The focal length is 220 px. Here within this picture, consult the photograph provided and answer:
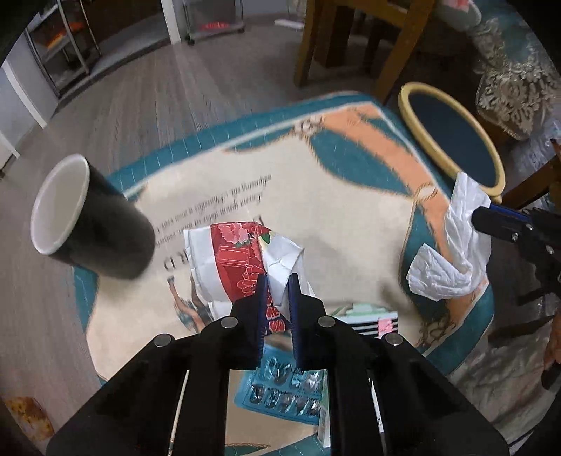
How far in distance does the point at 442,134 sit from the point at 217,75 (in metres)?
0.797

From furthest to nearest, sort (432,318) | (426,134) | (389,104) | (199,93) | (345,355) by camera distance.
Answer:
(199,93), (389,104), (426,134), (432,318), (345,355)

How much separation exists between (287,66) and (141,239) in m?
0.869

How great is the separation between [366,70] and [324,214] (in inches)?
35.96

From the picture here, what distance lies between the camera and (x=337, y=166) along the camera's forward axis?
0.786 feet

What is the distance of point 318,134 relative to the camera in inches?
9.98

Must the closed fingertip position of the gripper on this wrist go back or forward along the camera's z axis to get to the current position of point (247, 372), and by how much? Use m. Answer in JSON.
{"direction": "forward", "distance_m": 0.023}

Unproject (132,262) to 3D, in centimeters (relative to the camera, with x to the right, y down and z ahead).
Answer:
(-13.7, 3.1, 16.8)

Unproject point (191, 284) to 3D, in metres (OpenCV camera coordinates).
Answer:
(-0.082, 0.052, 0.190)

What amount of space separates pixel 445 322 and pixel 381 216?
149mm

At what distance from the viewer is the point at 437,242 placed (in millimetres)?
209

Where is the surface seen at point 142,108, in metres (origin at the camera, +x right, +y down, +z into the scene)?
(-0.514, -0.461, 0.606)

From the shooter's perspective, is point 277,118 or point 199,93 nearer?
point 277,118

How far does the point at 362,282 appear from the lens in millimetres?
195

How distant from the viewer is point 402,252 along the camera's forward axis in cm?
20.6

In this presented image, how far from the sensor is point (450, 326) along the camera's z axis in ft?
0.562

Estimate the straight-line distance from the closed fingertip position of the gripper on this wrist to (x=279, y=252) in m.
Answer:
0.021

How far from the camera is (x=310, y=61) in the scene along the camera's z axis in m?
0.541

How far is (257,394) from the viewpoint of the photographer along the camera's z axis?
0.147 metres

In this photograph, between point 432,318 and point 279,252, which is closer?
point 279,252

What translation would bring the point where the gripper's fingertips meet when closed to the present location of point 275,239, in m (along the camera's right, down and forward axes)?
(-0.001, -0.029, 0.007)

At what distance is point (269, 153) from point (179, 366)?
0.749ft

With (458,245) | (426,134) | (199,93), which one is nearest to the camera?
(458,245)

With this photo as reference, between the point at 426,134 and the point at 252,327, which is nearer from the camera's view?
the point at 252,327

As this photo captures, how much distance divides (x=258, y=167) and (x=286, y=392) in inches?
9.04

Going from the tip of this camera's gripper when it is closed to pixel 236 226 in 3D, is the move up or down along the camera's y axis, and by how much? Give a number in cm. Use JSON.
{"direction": "up", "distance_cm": 3.7}

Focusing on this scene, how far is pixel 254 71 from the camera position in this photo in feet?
2.221
